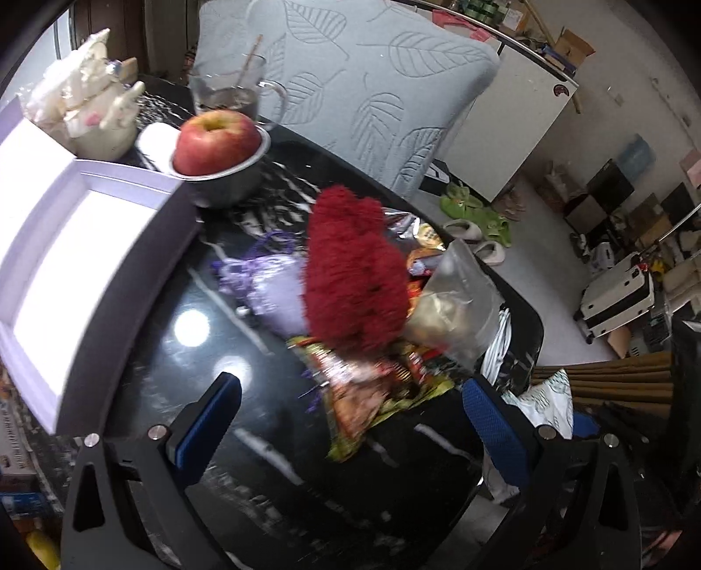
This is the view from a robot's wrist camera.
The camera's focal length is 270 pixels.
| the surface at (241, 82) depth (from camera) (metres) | 0.194 |
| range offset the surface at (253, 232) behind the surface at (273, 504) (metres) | 0.087 |
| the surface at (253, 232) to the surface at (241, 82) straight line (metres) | 0.166 |
